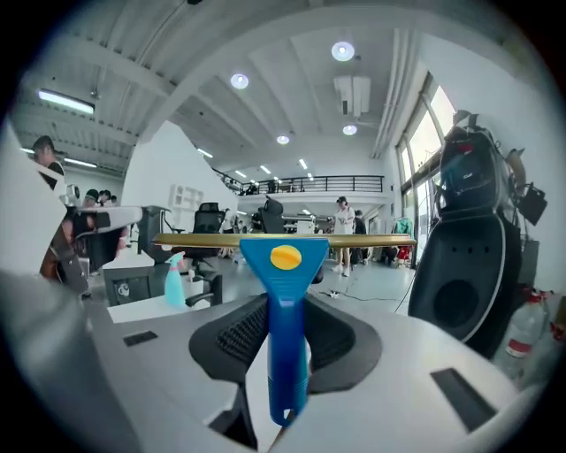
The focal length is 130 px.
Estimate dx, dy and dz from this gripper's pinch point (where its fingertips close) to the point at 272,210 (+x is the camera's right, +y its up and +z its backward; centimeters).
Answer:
(-13.1, 25.0, -127.8)

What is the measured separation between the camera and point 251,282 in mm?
2068

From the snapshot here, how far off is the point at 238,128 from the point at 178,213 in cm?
516.1

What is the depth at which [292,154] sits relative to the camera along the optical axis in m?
6.478

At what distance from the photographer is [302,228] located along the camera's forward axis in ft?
7.876

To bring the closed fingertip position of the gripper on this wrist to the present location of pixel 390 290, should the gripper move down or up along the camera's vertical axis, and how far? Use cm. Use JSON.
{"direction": "down", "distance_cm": 103.4}

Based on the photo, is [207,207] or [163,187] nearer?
[207,207]

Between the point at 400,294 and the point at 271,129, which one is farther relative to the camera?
the point at 271,129

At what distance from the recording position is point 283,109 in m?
4.553

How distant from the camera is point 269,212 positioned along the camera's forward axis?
1.340m

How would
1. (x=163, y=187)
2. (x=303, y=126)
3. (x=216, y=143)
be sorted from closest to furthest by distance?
1. (x=163, y=187)
2. (x=303, y=126)
3. (x=216, y=143)

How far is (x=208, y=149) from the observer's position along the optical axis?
7.250 meters

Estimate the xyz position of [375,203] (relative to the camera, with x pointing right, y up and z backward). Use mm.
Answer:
(3918, 1103, -5221)

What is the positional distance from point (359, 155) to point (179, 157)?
277.65 inches

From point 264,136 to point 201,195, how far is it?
4874 millimetres

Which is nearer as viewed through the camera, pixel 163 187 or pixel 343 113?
pixel 163 187

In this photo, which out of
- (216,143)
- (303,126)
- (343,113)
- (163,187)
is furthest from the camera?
(216,143)

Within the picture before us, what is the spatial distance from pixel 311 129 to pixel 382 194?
443.1 centimetres

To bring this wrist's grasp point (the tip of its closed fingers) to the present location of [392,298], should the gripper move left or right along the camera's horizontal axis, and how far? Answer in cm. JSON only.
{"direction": "right", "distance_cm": 163.4}

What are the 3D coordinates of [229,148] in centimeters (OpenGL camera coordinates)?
(-349.3, 499.5, -721.2)

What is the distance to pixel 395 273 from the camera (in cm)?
282.4

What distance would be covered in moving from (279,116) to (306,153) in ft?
7.174

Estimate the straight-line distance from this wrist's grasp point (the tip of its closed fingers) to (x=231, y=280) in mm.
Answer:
2259

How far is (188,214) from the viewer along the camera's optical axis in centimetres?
362.1

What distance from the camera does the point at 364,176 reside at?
5.309m

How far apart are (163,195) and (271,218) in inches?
140.99

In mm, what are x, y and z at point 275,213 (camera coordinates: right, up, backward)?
(-115, 167, -1452)
